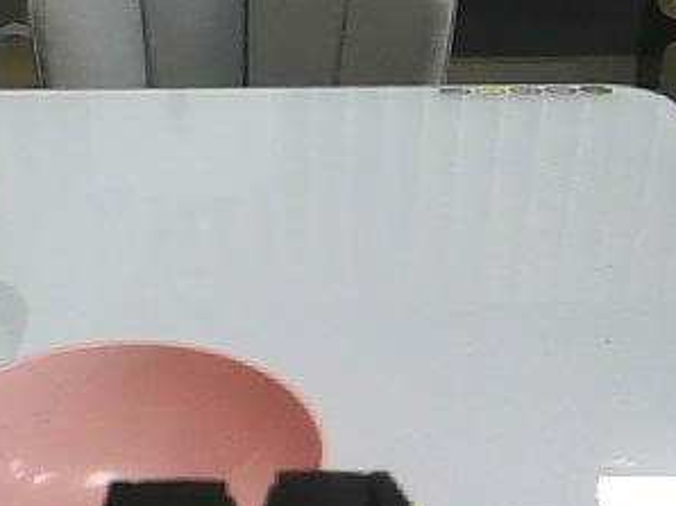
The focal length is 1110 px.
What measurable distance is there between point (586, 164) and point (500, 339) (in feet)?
0.847

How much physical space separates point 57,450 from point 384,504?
0.300m

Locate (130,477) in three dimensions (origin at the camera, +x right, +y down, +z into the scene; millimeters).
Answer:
(-74, 80, 392)

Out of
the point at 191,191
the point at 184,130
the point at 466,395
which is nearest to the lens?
the point at 466,395

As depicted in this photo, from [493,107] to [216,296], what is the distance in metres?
0.373

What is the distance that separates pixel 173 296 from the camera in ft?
1.873

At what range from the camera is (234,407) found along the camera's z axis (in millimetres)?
389

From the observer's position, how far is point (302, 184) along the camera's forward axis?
720 millimetres

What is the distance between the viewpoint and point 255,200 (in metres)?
0.690

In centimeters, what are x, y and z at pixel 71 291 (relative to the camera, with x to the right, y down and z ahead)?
(-13.8, 2.0, 56.8)

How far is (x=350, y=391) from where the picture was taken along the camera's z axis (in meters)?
0.495

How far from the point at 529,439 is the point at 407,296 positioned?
5.24 inches

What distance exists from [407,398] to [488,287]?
4.85 inches

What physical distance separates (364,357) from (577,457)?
110 mm

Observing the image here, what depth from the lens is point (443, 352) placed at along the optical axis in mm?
531

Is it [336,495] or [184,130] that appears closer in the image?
[336,495]

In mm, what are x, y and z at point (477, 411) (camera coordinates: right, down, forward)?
(59, 68, 485)

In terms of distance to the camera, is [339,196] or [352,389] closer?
[352,389]

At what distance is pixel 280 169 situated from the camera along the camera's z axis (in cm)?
74.4

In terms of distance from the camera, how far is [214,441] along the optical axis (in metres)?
0.392

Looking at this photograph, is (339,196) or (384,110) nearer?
(339,196)

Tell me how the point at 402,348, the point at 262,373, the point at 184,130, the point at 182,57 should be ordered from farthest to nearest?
the point at 182,57 → the point at 184,130 → the point at 402,348 → the point at 262,373

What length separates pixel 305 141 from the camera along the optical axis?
0.792 m
